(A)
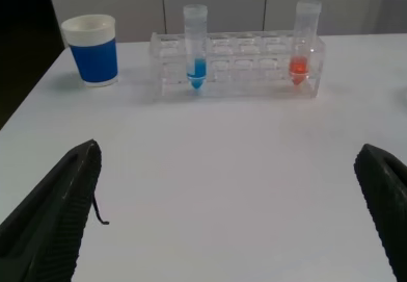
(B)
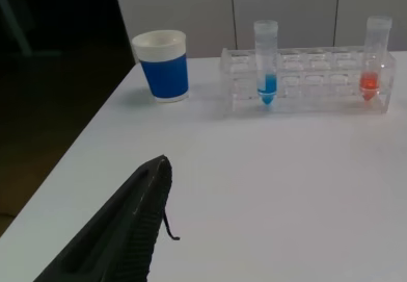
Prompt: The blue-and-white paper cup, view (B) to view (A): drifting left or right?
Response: Left

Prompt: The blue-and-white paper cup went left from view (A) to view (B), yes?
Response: No

